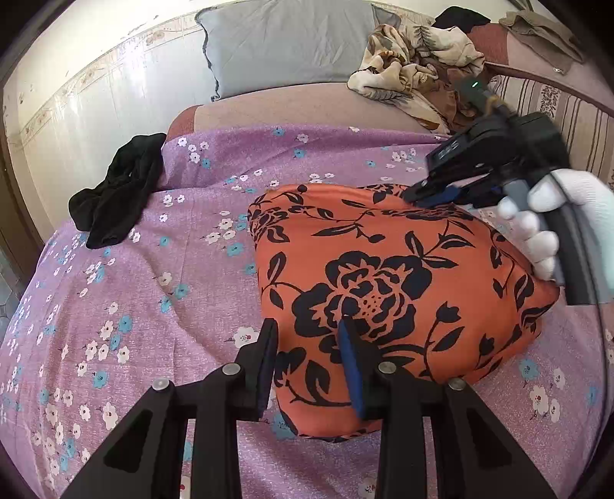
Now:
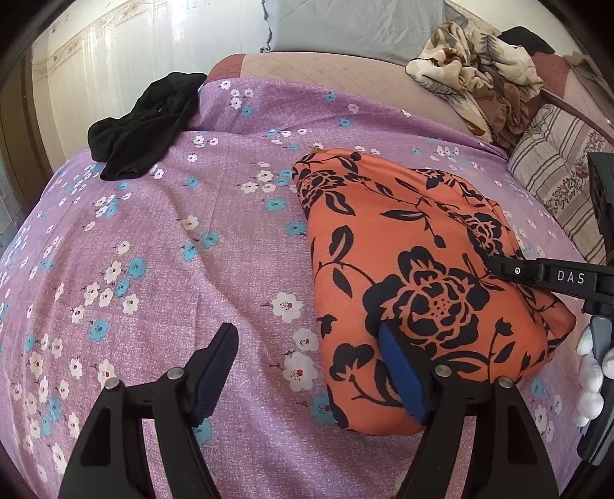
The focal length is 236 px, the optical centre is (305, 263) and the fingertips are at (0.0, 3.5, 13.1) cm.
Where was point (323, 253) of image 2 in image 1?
[263, 280]
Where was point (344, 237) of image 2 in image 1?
[279, 261]
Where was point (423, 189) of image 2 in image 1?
[370, 203]
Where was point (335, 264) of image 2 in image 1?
[271, 285]
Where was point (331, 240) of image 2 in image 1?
[269, 267]
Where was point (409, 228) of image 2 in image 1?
[339, 240]
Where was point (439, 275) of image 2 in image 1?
[370, 271]
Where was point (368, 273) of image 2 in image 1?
[297, 285]
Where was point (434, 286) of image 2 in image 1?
[363, 285]
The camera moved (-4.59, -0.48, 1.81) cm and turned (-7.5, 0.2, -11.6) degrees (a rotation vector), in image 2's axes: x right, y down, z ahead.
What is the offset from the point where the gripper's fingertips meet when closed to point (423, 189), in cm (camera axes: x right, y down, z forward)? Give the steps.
In image 1: (370, 203)
Lens distortion: too large to triangulate
Depth by eye ≈ 22.1 cm
Right of the camera ≈ 12.5 cm
Down from the camera ≈ -8.0 cm
From the fingertips = (right, down, depth) - fingertips = (12.5, -8.0, 22.1) - (0.0, 3.5, 13.1) = (12.5, -11.5, 9.0) cm
Is that point where the fingertips would close? no
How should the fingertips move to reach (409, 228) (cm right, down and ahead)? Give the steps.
In image 1: (339, 240)
Lens distortion: too large to triangulate
Depth by eye ≈ 14.8 cm
Right of the camera ≈ 7.0 cm
Down from the camera ≈ -2.4 cm
From the fingertips = (right, down, depth) - fingertips = (7.0, -2.4, 14.8) - (0.0, 3.5, 13.1) = (7.0, -5.9, 1.7) cm
Is that point where the fingertips would close? no
